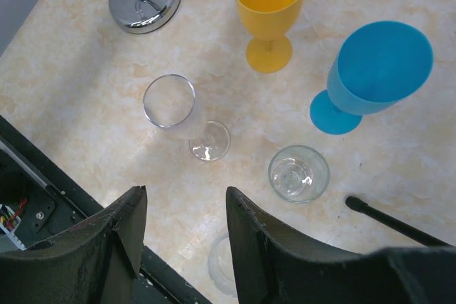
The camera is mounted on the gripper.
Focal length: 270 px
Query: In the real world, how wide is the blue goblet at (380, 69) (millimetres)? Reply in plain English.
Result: To fit around the blue goblet at (380, 69), the fingers should spread 79mm.
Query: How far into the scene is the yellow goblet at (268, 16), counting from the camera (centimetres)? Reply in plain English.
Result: The camera is separated from the yellow goblet at (268, 16) by 30cm.
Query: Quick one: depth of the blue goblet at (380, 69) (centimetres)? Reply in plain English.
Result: From the lens, the blue goblet at (380, 69) is about 31cm away.
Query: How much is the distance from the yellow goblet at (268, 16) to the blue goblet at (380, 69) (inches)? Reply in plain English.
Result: A straight line from the yellow goblet at (268, 16) to the blue goblet at (380, 69) would be 6in long.
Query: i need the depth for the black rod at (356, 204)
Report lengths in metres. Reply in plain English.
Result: The camera is separated from the black rod at (356, 204) by 0.38m.
